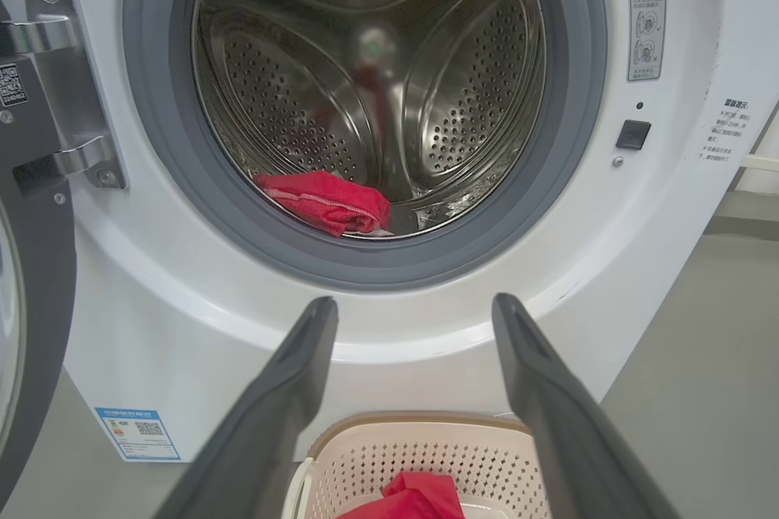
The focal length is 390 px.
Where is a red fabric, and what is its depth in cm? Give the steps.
Location: (343, 206)
Opposite edges: (313, 225), (331, 174)
Span in pixels = sqrt((331 - 313)**2 + (225 - 174)**2) = 54 px
Real span ~ 5.4 cm
Distance from the camera = focal length * real span / span in pixels = 390 * 5.4 / 54 = 39.0 cm
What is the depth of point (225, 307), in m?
0.360
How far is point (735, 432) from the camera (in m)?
0.642
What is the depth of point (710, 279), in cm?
104.7
